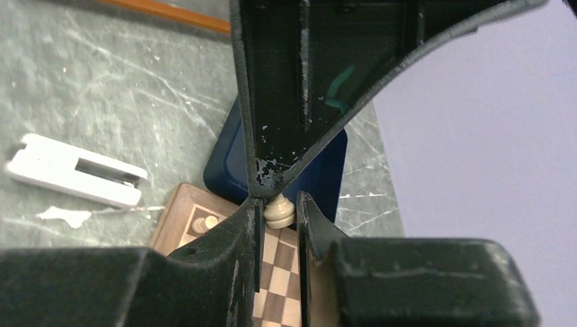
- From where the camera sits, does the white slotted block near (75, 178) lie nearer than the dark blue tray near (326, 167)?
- Yes
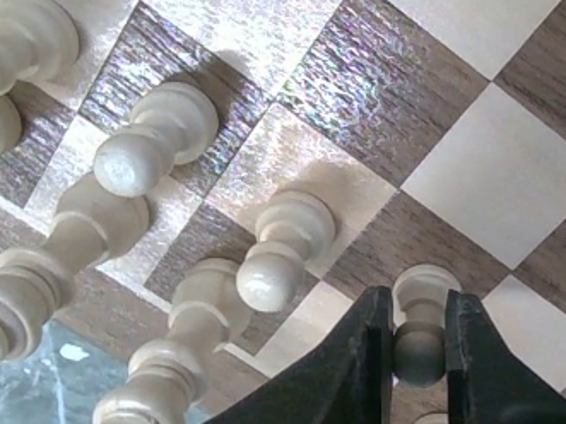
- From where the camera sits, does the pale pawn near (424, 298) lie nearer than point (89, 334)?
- Yes
